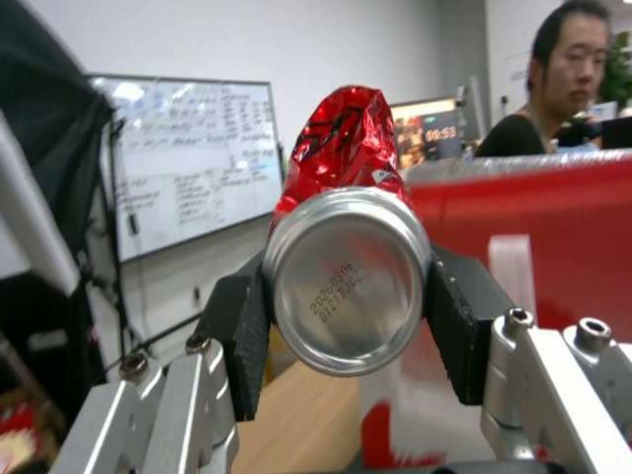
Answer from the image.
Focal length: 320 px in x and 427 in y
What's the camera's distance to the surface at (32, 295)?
1893 millimeters

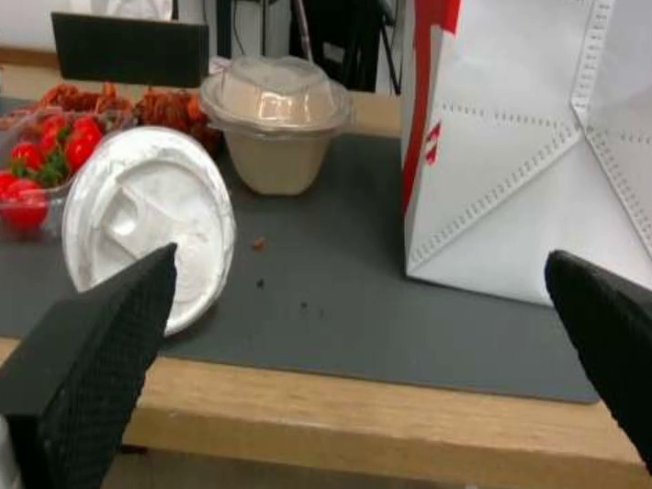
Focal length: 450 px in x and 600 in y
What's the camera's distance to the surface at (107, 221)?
240 millimeters

